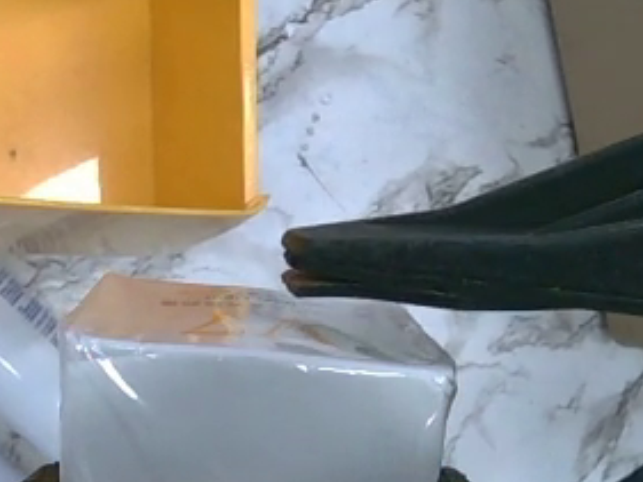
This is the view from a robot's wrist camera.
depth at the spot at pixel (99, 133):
0.304 m
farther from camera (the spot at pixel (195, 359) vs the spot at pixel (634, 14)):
the spot at pixel (634, 14)
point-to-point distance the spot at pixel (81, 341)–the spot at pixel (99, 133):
0.195 m
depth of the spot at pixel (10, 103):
0.292 m
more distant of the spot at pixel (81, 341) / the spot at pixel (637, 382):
the spot at pixel (637, 382)
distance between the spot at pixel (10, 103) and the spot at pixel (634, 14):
0.333 m
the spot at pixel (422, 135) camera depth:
0.496 m
